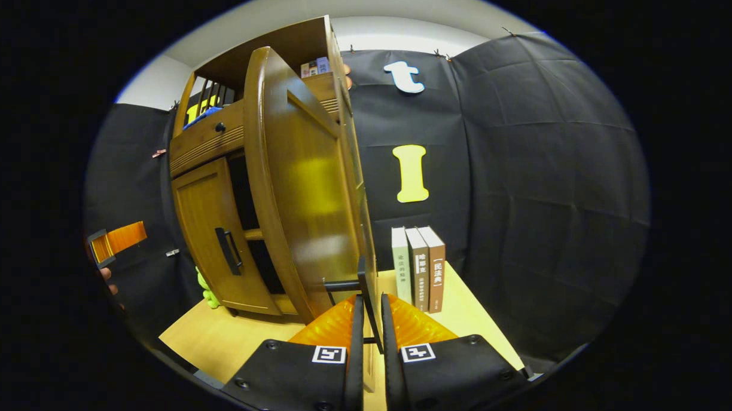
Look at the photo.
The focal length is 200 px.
Looking through the camera, the spot at (x=433, y=212) is about 99.1 cm away.
The z-distance from the camera to the spot at (x=434, y=81) is 85.1 cm.
The difference in camera distance, the spot at (x=465, y=209) minus the spot at (x=207, y=165), is 64.5 cm.
